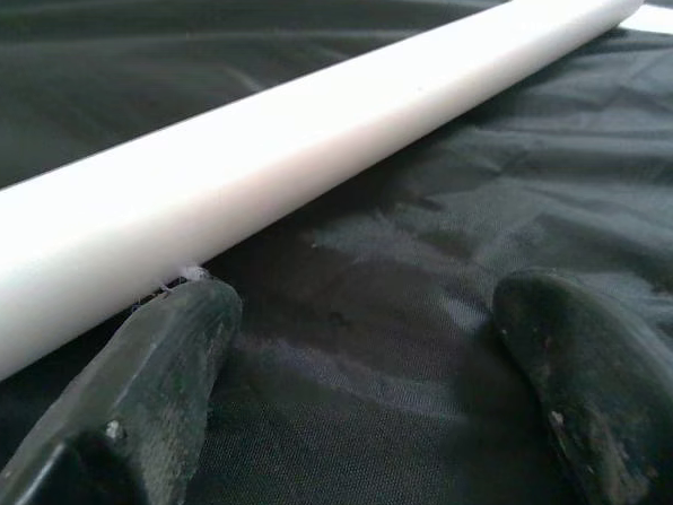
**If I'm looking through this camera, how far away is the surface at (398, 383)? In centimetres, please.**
~9.7 cm

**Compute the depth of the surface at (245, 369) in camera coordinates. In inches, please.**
~3.9 in

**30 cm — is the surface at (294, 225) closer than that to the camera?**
yes

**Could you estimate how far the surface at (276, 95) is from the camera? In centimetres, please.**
~12.3 cm

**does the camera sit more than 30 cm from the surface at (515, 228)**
no

